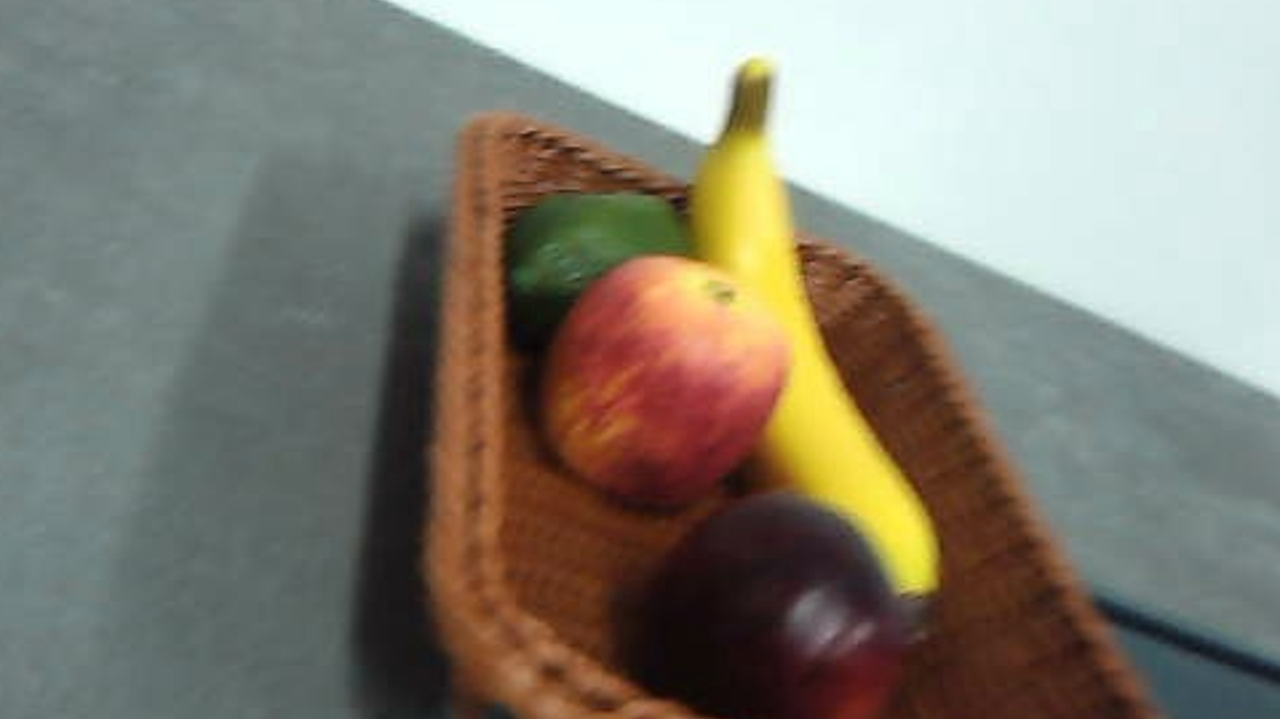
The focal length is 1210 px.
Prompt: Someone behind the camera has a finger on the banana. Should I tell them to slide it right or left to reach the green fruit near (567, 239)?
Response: left

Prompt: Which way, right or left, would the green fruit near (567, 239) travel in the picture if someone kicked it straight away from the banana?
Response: left

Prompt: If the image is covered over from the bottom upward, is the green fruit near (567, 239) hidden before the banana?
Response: no

